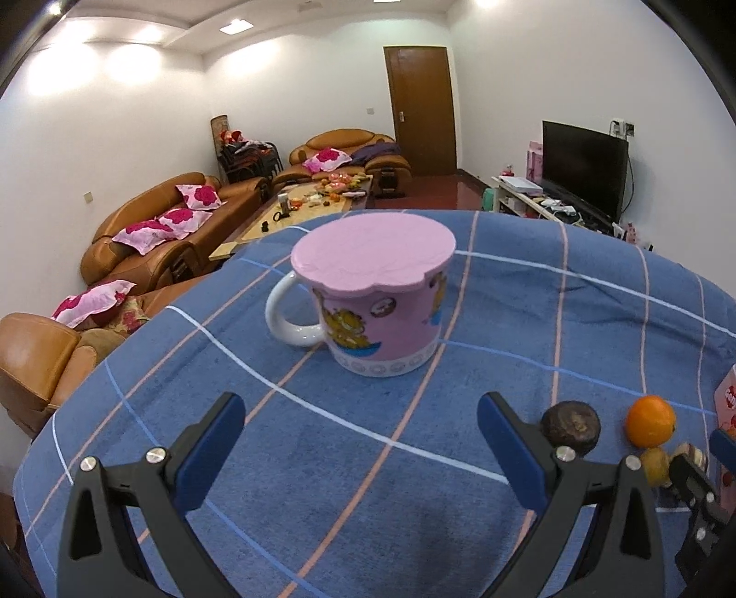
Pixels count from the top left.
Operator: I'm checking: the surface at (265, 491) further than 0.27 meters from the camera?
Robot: No
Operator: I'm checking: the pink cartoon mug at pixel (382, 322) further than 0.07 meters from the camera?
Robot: Yes
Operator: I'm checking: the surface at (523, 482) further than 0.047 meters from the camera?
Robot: Yes
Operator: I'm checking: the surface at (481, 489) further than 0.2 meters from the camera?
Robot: No
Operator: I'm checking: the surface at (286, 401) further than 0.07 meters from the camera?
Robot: Yes
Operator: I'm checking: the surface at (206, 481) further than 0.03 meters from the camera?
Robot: Yes
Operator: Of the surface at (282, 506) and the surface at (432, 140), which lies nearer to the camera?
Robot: The surface at (282, 506) is in front.
